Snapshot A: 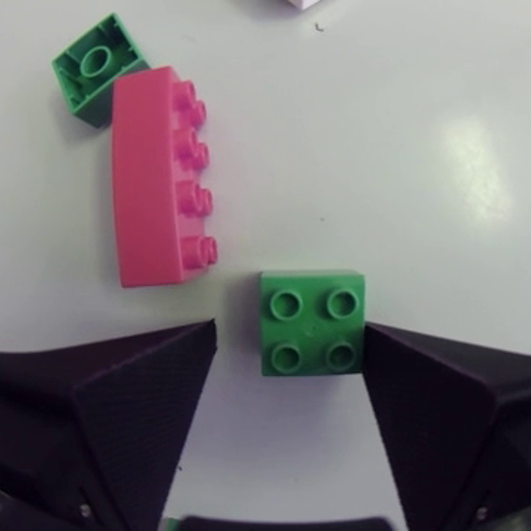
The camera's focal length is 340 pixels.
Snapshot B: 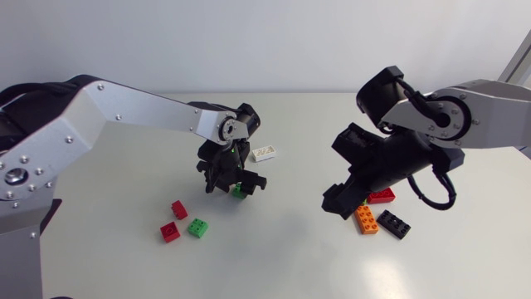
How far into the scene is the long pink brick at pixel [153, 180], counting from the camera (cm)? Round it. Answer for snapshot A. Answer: 8
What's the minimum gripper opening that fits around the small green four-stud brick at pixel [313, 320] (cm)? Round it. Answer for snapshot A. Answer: 3
